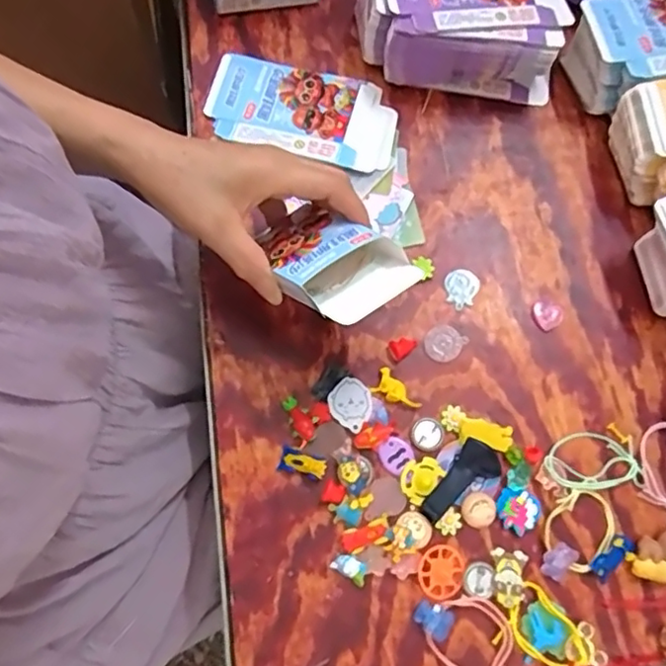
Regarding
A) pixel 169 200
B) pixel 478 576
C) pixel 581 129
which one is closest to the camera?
pixel 169 200

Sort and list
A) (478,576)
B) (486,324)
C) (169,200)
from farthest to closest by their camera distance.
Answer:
1. (486,324)
2. (478,576)
3. (169,200)

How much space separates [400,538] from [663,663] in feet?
0.607

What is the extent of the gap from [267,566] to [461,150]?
1.159 ft

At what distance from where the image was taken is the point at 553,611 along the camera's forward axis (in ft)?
1.320

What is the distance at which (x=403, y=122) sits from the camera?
1.692 ft

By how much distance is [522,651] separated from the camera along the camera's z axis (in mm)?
399

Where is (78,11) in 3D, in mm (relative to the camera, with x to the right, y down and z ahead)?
(-219, -277, 528)

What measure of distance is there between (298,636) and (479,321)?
0.835ft

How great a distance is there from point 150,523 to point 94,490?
7.3cm

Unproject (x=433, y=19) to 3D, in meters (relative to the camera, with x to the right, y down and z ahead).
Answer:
(0.077, -0.240, 0.470)

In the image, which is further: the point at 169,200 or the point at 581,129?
the point at 581,129

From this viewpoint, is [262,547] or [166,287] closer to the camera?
[262,547]

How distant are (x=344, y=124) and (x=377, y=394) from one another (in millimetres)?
222

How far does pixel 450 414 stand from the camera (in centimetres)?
44.0

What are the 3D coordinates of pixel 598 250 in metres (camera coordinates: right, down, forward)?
(0.211, -0.066, 0.490)

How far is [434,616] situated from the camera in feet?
1.298

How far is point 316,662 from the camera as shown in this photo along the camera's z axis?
1.287 feet

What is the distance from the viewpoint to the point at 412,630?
1.319 ft

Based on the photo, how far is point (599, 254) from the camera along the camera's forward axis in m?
0.489

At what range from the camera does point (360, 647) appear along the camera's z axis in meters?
0.398

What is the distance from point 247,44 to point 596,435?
0.424 metres

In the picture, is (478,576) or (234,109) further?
(234,109)
